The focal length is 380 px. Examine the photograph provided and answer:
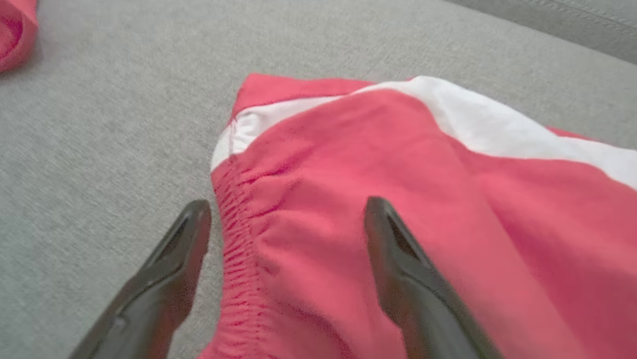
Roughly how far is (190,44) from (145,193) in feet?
0.35

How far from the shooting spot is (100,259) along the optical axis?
0.473ft

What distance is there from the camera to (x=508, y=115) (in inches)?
7.27

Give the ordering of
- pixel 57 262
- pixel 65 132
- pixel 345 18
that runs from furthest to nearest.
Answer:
1. pixel 345 18
2. pixel 65 132
3. pixel 57 262

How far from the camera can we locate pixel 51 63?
208mm

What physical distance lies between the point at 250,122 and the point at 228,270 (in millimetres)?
69

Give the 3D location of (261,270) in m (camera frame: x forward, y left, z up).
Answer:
(0.137, 0.021, -0.033)

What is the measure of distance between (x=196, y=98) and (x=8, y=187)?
9.8 cm

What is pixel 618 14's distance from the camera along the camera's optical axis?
0.38 metres

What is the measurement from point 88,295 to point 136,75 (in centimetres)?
12.6

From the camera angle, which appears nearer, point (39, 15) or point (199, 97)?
point (199, 97)

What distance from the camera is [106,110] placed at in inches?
7.48

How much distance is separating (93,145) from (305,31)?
141 millimetres

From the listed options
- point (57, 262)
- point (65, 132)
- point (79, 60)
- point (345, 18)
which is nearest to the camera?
point (57, 262)

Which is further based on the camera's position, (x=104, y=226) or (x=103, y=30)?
(x=103, y=30)

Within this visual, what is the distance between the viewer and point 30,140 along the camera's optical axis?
17.6 centimetres

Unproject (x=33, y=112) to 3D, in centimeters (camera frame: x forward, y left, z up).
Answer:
(18.6, 15.0, 3.6)

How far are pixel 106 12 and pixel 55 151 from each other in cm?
11.9

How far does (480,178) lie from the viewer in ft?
0.55

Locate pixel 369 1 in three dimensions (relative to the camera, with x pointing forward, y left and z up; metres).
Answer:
(0.260, -0.034, 0.120)

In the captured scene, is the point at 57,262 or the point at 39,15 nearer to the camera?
the point at 57,262

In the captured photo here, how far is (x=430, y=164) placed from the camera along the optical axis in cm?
15.7

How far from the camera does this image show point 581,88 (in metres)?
0.23
